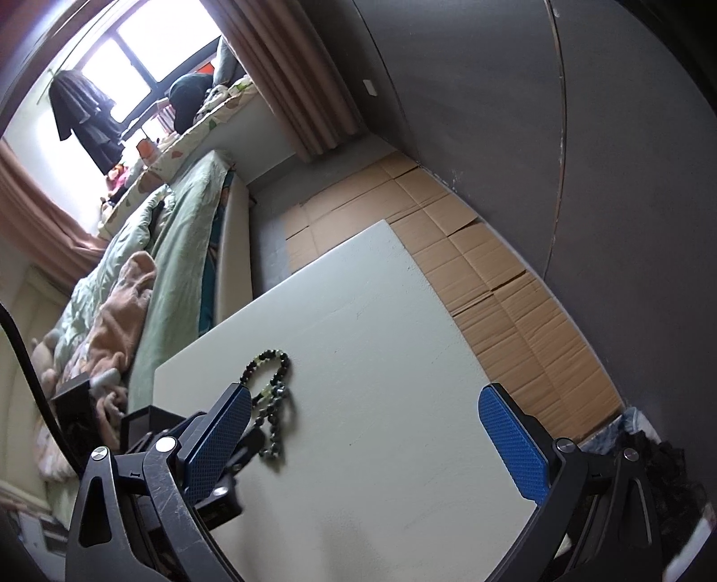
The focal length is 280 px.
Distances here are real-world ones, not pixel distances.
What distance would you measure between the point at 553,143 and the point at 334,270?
0.439 metres

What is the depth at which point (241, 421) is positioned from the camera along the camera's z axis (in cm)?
9.6

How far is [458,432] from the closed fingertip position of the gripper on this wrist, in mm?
94

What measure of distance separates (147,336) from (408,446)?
1.804 feet

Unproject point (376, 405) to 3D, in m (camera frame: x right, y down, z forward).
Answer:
(0.011, 0.077, 0.210)

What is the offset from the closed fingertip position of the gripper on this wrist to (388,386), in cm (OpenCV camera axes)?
(2.0, 2.5, 8.5)

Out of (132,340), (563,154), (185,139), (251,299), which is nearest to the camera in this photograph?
(563,154)

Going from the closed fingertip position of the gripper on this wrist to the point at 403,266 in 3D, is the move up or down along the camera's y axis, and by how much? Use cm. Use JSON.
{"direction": "up", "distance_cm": 7.7}

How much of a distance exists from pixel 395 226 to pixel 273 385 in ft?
2.654

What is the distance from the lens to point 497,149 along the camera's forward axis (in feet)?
1.668

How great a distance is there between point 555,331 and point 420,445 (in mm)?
575

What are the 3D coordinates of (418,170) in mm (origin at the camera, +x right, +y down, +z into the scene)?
(242, -594, 1068)

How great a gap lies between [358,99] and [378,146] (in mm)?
321

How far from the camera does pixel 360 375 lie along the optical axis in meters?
0.229

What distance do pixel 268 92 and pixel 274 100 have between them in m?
0.057

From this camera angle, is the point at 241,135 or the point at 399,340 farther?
the point at 241,135

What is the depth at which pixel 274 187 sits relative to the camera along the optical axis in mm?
1535

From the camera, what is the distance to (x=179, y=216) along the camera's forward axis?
761mm

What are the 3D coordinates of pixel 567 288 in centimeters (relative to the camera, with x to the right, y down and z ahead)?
(48.8, -4.8, 52.7)

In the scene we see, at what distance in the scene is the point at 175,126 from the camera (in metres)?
1.182

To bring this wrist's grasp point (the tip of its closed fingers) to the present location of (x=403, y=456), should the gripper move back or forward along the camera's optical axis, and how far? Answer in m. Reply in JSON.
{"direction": "forward", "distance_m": 0.052}

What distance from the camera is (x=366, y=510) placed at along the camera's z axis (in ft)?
0.551

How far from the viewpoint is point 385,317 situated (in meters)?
0.246

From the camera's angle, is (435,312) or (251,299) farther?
(251,299)

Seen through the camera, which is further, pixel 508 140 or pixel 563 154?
pixel 508 140

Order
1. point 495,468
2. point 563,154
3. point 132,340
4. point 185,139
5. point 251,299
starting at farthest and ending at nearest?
point 185,139
point 251,299
point 132,340
point 563,154
point 495,468

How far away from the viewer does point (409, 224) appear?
92.8 cm
